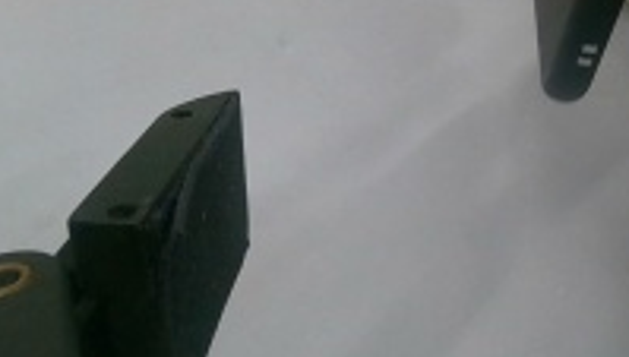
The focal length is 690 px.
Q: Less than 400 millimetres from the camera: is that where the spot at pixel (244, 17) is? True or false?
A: true
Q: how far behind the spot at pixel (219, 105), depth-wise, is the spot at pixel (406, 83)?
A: 153 millimetres
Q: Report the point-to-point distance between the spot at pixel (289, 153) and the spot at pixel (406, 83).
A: 59 millimetres
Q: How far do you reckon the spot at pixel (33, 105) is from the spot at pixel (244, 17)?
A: 81 millimetres
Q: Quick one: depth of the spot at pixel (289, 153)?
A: 228 millimetres
